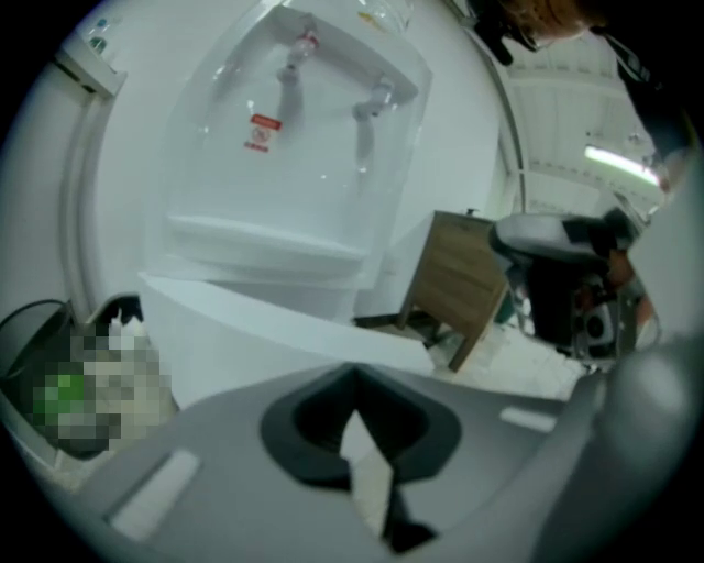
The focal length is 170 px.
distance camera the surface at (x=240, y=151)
~0.130 meters.
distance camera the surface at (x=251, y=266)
~0.149 meters.
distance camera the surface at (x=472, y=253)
~0.680 meters.
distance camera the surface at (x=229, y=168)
~0.132 meters.
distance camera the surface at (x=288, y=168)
~0.167 meters.
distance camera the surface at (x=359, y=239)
~0.243 meters.
